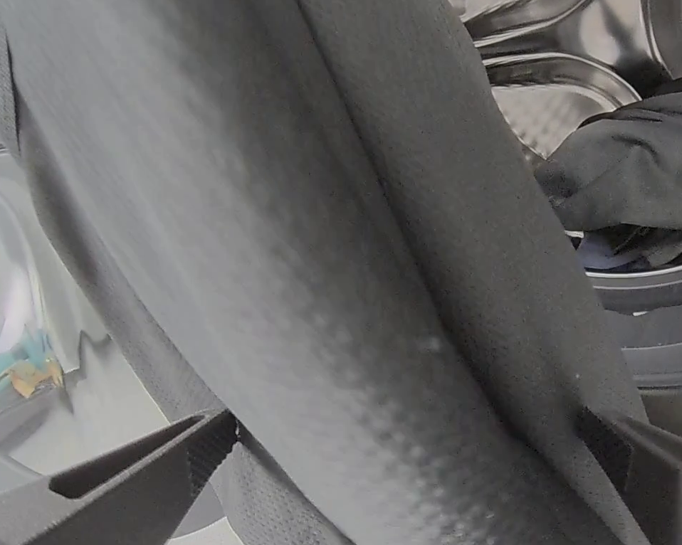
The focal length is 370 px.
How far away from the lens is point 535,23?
30.1cm

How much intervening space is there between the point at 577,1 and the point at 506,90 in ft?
0.450

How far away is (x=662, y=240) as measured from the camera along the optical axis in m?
0.176

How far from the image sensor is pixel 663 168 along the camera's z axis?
0.167 meters

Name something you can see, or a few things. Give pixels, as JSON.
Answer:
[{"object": "garment", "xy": [285, 178]}]

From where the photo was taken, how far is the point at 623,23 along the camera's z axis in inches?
9.19

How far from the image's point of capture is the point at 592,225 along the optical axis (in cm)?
20.8

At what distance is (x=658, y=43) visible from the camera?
0.716 ft

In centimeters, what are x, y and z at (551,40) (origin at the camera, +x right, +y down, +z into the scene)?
(21.6, -24.2, 30.0)

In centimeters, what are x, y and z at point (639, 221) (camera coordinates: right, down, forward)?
(17.7, -2.6, 17.5)

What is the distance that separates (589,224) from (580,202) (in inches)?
0.68

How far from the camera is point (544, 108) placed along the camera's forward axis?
349mm

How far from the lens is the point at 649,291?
174 mm

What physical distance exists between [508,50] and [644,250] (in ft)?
0.946
